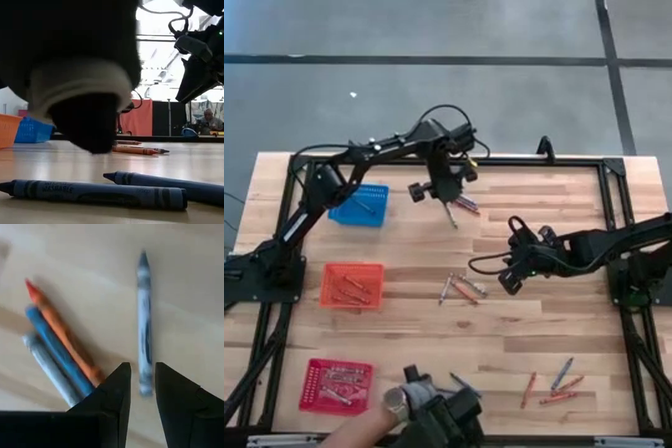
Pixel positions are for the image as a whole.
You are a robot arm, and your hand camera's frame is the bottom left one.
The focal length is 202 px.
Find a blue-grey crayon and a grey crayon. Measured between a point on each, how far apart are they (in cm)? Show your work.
Blue-grey crayon: pixel (143, 317), depth ≈ 13.1 cm
Grey crayon: pixel (49, 367), depth ≈ 13.2 cm
Difference across the image ≈ 6.9 cm
Depth difference = 13.2 − 13.1 = 0.1 cm
Straight-line distance = √(difference across the image² + depth difference²) = √(6.9² + 0.1²) = 6.9 cm
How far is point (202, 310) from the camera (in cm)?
12.9
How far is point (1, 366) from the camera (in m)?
0.142
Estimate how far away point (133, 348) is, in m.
0.134
